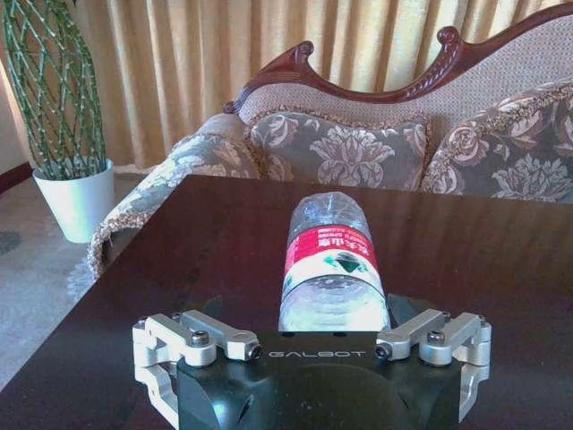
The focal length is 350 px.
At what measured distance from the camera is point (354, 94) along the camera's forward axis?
4.949 feet

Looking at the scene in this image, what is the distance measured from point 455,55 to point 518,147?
464mm

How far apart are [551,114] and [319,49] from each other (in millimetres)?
1144

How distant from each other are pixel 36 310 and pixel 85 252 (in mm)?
369

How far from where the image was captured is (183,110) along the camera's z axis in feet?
6.962

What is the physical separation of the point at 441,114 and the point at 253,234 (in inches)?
53.09

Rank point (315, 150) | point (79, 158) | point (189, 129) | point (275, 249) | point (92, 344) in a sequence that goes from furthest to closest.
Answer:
1. point (189, 129)
2. point (79, 158)
3. point (315, 150)
4. point (275, 249)
5. point (92, 344)

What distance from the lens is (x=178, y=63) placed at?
199.1 centimetres

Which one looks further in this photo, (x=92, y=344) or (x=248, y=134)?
(x=248, y=134)

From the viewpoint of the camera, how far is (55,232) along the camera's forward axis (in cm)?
178.2

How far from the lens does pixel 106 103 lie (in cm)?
213.0

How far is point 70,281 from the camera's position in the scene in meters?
1.478

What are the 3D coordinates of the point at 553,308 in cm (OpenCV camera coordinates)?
(20.9, 7.0, 27.5)

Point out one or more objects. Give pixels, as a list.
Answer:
- red-white label (329,262)

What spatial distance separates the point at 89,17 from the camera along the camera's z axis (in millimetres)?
1901

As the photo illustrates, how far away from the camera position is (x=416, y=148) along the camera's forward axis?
1352 mm

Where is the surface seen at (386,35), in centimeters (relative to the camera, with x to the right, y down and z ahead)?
(52.0, -97.3, 185.5)

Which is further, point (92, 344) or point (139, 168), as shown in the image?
point (139, 168)
